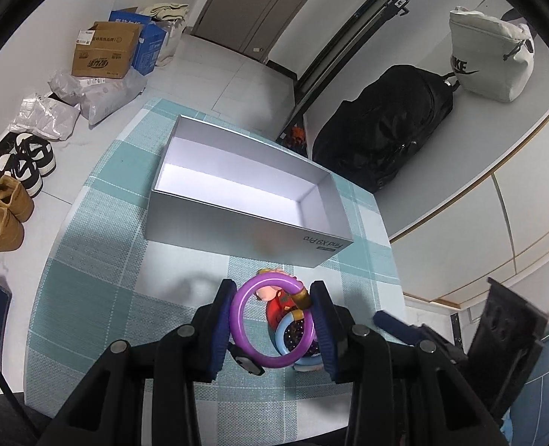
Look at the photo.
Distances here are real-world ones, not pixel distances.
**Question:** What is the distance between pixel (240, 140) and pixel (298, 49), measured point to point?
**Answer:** approximately 92.2 inches

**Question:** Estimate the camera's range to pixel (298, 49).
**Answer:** approximately 72.3 inches

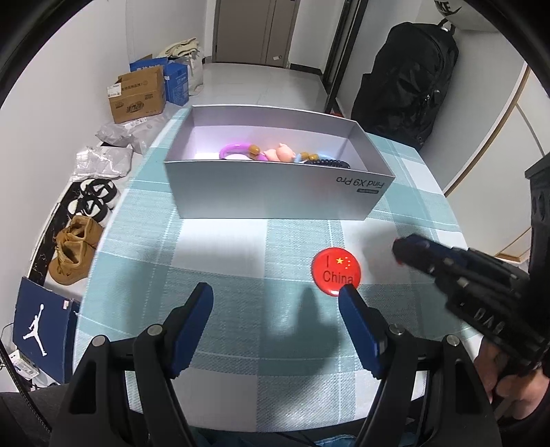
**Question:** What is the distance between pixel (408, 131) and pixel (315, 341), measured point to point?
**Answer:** approximately 20.3 inches

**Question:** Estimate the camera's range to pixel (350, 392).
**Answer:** approximately 4.5 inches

